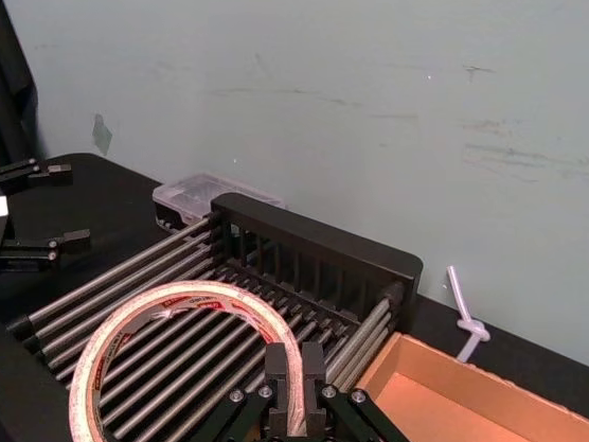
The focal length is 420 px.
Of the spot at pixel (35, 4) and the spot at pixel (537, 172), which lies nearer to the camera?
the spot at pixel (537, 172)
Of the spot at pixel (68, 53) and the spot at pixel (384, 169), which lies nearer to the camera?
the spot at pixel (384, 169)
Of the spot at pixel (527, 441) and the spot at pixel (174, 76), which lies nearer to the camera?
the spot at pixel (527, 441)
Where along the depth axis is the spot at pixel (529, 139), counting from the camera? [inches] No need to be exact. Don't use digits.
thirteen inches
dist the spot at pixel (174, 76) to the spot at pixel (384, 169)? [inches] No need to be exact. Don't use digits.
thirteen inches
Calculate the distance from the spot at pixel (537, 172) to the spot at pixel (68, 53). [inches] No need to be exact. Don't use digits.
twenty-nine inches
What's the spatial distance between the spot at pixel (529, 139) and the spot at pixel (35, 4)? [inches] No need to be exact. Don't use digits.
thirty-two inches
